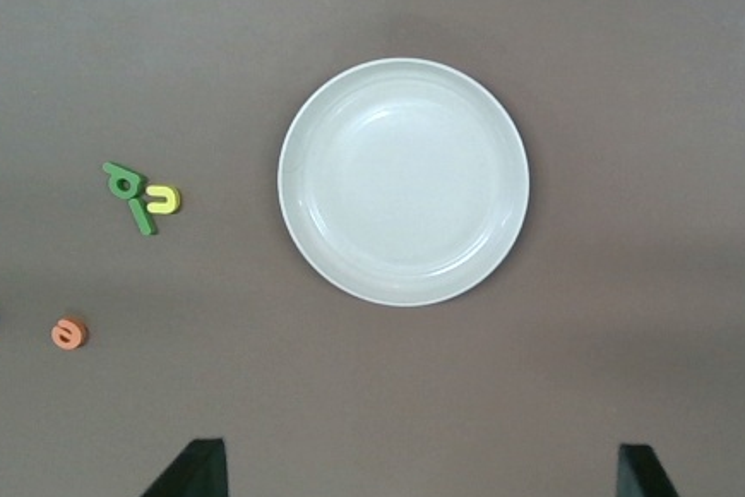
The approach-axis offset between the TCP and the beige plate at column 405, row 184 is 39 cm.
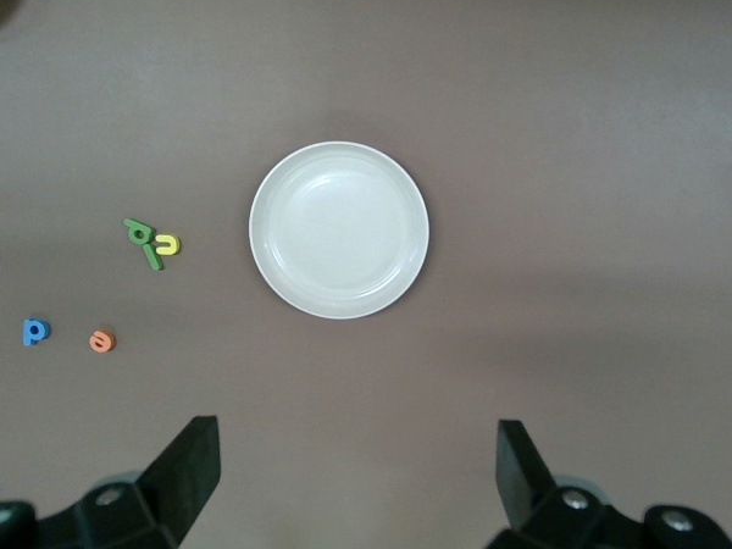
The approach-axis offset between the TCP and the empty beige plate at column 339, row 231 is 39 cm.
